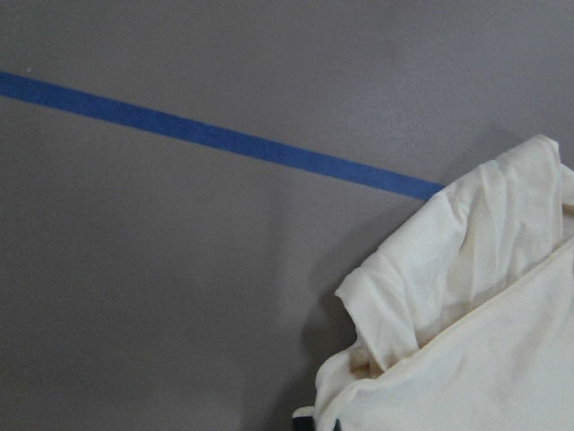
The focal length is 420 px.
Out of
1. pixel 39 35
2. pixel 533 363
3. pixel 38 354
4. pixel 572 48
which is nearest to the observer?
pixel 38 354

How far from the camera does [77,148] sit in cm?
18.8

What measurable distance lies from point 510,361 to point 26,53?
11.10 inches

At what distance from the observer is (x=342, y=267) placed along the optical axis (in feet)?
0.673

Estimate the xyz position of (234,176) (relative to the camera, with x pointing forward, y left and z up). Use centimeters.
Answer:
(20.2, 2.6, 2.0)

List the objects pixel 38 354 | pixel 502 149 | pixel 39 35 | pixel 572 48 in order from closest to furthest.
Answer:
pixel 38 354, pixel 39 35, pixel 502 149, pixel 572 48

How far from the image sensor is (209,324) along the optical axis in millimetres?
185

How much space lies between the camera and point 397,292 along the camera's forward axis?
192 millimetres

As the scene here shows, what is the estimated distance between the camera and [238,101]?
211 millimetres

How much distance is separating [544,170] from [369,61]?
11.5 cm

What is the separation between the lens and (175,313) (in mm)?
183

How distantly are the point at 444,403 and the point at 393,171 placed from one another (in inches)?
4.66

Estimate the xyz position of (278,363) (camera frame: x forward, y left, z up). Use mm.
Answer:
(189, 4, -66)

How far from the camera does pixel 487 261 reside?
21.6cm

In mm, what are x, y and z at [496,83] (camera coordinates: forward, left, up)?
(252, -127, 81)

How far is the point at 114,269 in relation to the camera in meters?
0.181

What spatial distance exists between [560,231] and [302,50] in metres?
0.176

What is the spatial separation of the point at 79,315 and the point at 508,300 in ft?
0.678

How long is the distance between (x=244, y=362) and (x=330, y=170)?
102 millimetres

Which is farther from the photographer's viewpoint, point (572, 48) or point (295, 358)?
point (572, 48)

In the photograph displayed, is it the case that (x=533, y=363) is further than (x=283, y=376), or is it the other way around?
(x=533, y=363)

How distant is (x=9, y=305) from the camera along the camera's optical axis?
0.554 feet

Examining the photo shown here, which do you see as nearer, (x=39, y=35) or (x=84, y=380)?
(x=84, y=380)
